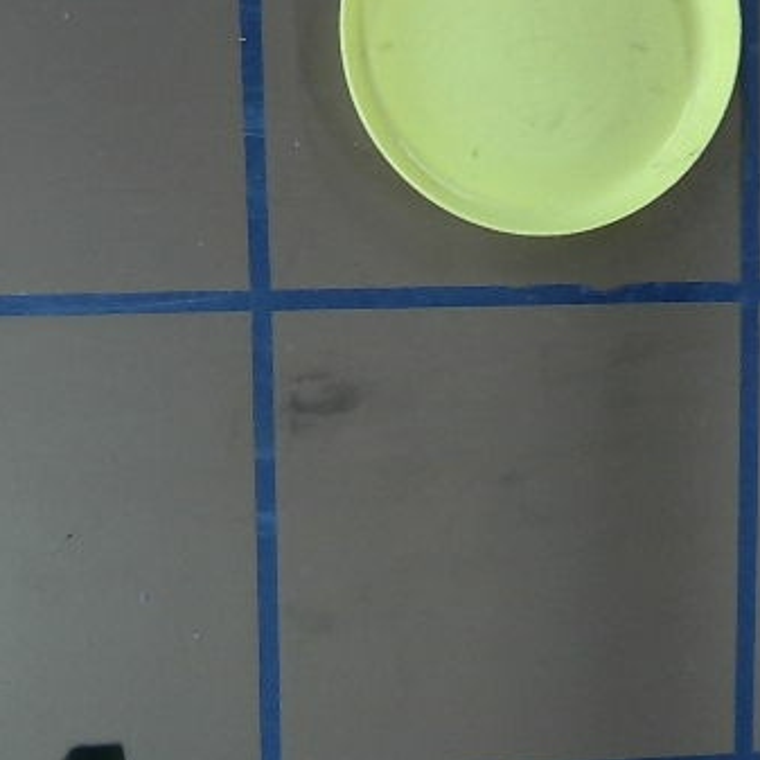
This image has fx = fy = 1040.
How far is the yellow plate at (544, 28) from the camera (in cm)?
48.2
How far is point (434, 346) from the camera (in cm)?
50.1
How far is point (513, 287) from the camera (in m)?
0.502
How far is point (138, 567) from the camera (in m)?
0.499
